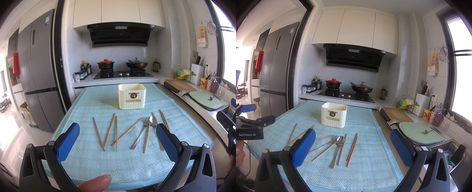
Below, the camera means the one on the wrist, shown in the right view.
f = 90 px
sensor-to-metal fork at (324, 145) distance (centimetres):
38.9
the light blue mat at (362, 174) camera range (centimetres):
25.9
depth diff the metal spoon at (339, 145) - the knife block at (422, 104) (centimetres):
-38.0
